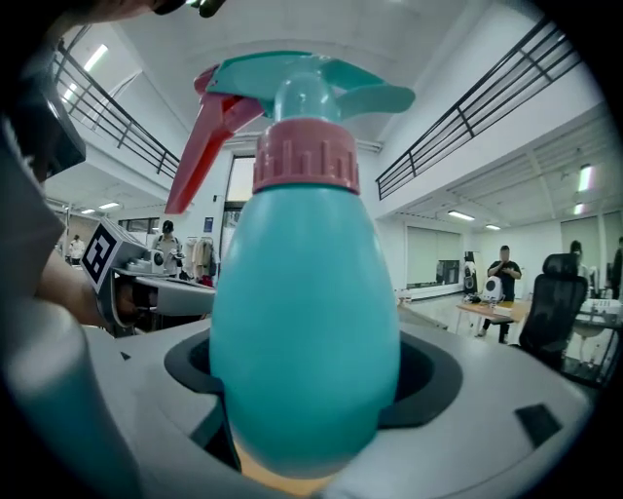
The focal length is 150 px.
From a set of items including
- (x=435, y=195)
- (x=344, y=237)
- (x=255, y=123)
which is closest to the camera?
(x=344, y=237)

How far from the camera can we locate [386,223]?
3953 millimetres

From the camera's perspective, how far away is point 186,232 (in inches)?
138.29

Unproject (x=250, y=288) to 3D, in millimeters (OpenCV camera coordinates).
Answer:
(-37, 27, 90)

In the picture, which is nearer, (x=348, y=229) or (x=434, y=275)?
(x=348, y=229)

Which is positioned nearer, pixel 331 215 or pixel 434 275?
pixel 331 215

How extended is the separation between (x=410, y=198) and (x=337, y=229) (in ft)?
10.788

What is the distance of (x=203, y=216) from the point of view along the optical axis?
142.06 inches

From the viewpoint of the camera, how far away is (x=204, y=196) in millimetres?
3633

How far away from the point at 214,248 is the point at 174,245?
6.739ft

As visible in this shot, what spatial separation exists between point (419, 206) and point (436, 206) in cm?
45.0

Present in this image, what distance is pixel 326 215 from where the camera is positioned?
0.305ft

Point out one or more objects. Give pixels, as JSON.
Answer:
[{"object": "bottle", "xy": [304, 323]}]

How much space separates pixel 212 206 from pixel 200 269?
1778 mm

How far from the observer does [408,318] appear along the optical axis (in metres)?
2.490

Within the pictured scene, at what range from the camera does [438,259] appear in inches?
163.11

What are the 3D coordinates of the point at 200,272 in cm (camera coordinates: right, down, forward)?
(-275.5, 63.2, 327.1)

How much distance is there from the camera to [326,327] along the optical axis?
0.272 ft
